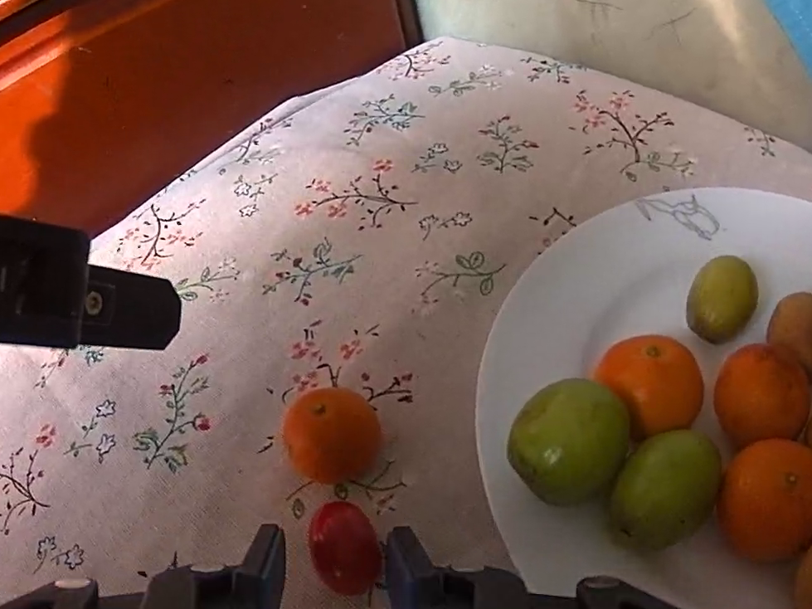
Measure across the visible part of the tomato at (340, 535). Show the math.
Real span ≈ 2.7 cm
Edge pixels: (329, 502), (360, 595)
Apparent span = sqrt((360 - 329)^2 + (595 - 502)^2) = 98 px
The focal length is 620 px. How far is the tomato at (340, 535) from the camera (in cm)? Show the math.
Distance = focal length * real span / apparent span = 620 * 2.7 / 98 = 17.1 cm
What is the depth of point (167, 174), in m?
0.353
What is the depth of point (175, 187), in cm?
34.1
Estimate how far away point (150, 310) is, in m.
0.145
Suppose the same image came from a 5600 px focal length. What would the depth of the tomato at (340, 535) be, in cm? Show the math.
Distance = focal length * real span / apparent span = 5600 * 2.7 / 98 = 154.3 cm
